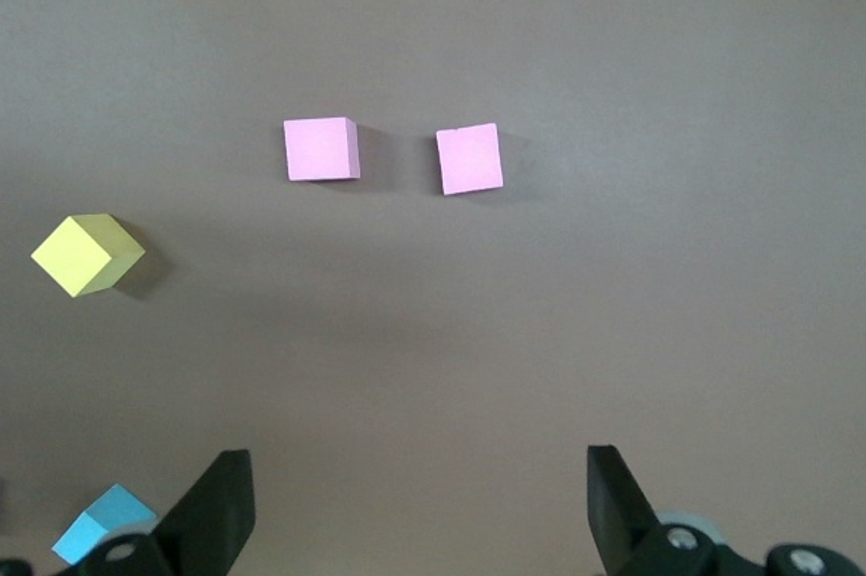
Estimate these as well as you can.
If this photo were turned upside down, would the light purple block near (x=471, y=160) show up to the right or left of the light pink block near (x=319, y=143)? left
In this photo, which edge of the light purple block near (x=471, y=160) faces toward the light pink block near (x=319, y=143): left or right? left
